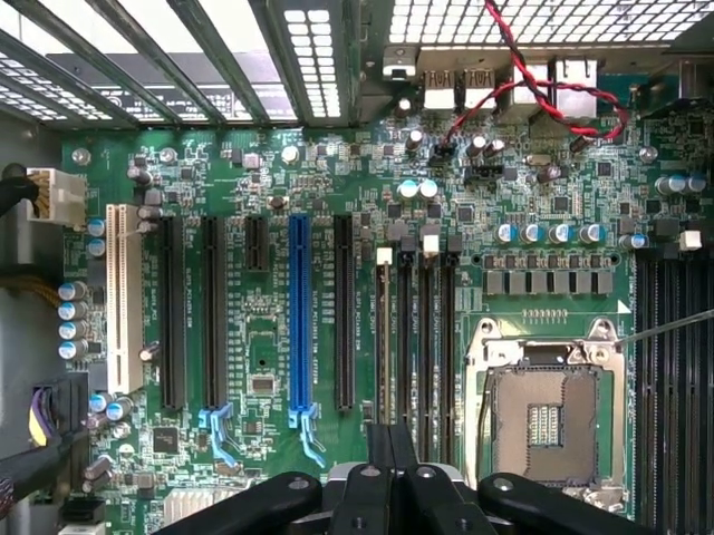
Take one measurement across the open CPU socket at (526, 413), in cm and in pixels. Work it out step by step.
True size: about 7.8 cm
Endpoints: (464, 413), (625, 415)
Apparent size = sqrt((625 - 464)^2 + (415 - 413)^2) = 161 px
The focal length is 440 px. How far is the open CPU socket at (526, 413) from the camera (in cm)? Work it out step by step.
Distance = focal length * true size / apparent size = 440 * 7.8 / 161 = 21.3 cm
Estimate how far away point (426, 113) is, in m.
0.202
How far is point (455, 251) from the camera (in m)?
0.191
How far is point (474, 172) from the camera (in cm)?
20.2
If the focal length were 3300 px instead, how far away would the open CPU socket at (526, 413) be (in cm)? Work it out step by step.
Distance = focal length * true size / apparent size = 3300 * 7.8 / 161 = 159.9 cm
